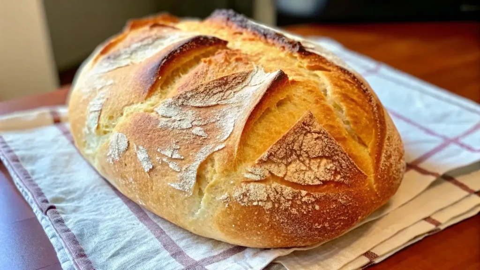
Input: How far from the camera would you say the surface at (398, 222) is?
Output: 0.488 meters
Input: Range to the loaf of bread at (236, 130)?
Output: 0.452 meters
Input: I'd like the distance from the camera to the surface at (154, 198).
Output: 0.474 meters
Input: Estimate how far from the lens the surface at (150, 132) is.
Output: 0.479 meters
Input: how far away is the surface at (41, 224) from the camera in this shot
Output: 0.487 meters
